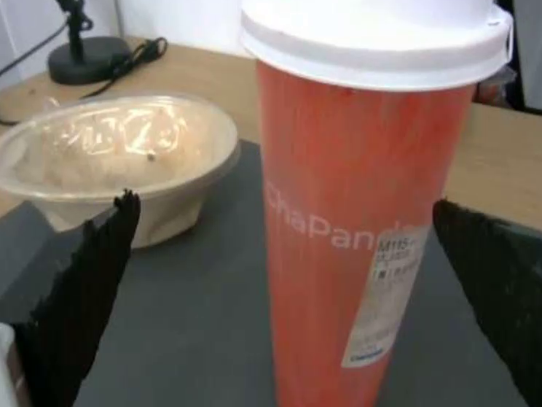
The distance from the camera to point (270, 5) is eleven centimetres.
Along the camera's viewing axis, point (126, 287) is twenty-nine centimetres out.
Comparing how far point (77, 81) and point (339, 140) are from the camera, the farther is point (77, 81).
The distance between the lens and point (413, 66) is ten centimetres.
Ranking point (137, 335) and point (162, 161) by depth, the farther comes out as point (162, 161).
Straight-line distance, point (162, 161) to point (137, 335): fourteen centimetres.
